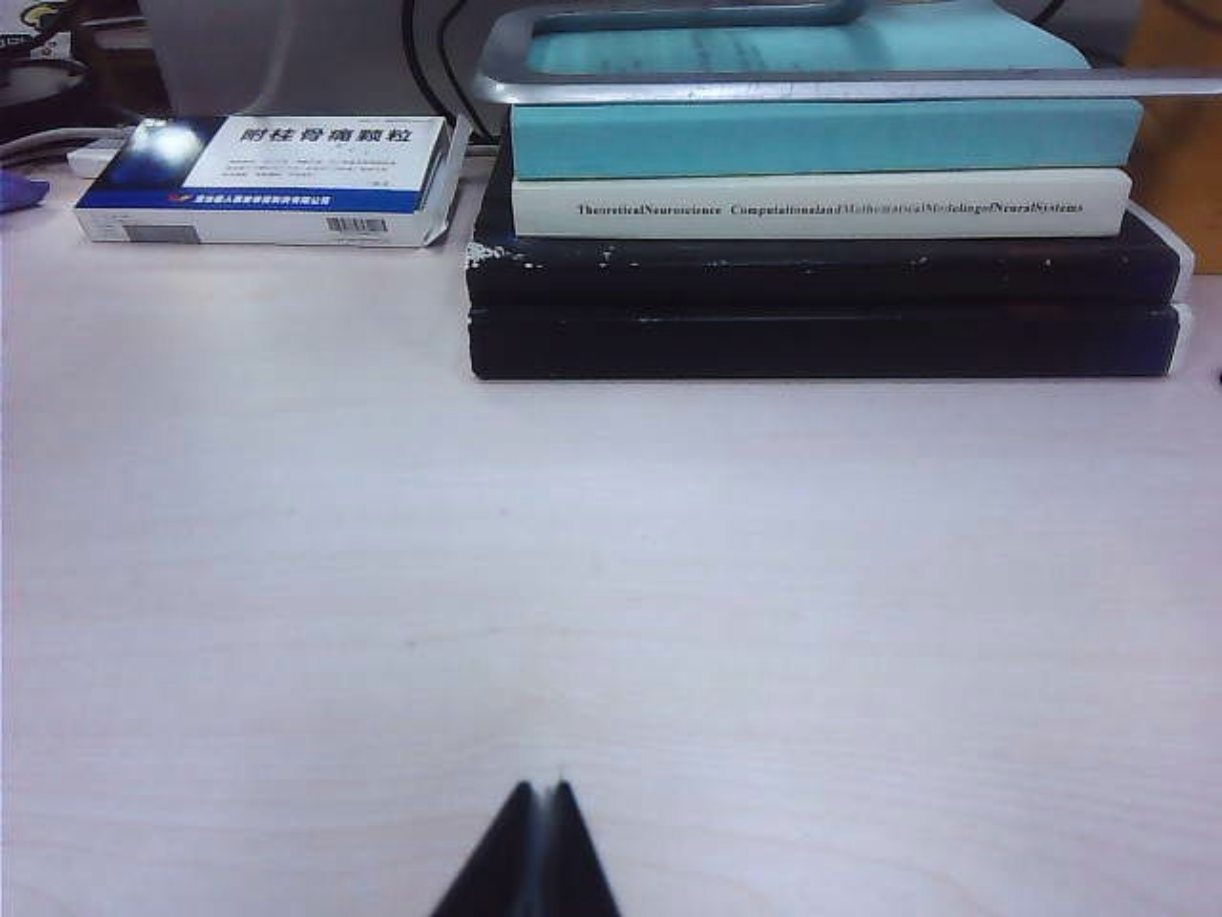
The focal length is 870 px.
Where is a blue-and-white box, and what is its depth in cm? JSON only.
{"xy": [268, 178], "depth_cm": 47.7}
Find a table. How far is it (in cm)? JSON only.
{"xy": [631, 574], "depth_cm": 28.0}
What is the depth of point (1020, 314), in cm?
35.4
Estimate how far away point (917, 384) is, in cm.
36.4
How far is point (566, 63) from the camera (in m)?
0.383
